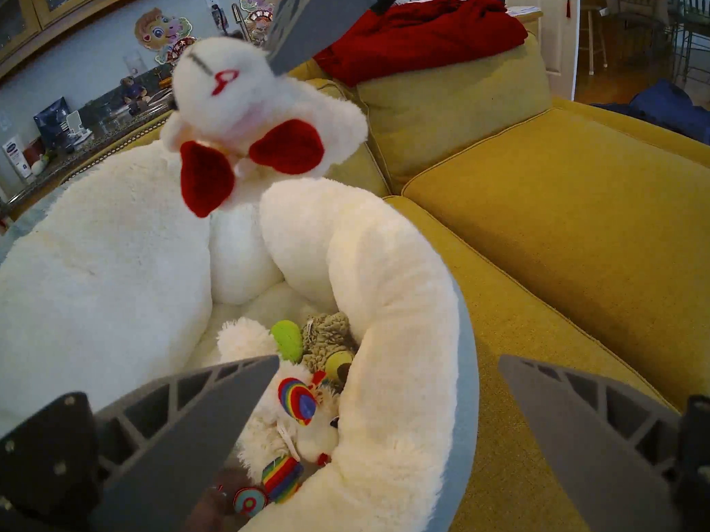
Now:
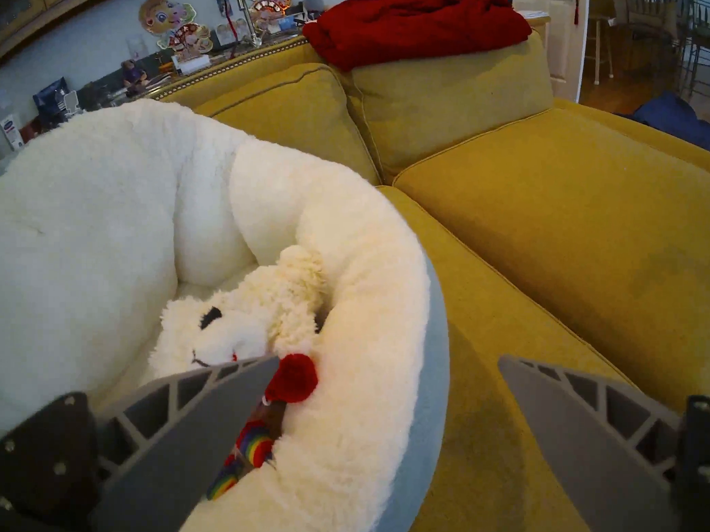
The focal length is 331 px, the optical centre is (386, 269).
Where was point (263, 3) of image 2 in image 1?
[258, 14]
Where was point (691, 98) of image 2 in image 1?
[686, 84]
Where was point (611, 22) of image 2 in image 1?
[602, 12]
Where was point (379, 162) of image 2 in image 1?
[387, 171]
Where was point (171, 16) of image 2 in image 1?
[167, 31]
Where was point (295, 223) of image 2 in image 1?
[325, 247]
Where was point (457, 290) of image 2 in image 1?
[472, 296]
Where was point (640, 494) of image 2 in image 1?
on the gripper
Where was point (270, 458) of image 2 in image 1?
[333, 461]
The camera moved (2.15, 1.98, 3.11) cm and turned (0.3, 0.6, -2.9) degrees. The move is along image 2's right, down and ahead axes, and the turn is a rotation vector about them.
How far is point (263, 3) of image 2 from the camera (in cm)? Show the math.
Same point in image 1: (258, 14)
Lens distortion: too large to triangulate
Estimated depth ≈ 158.6 cm
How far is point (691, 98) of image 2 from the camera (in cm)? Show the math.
Same point in image 1: (686, 84)
Lens distortion: too large to triangulate
Estimated depth ≈ 246.1 cm
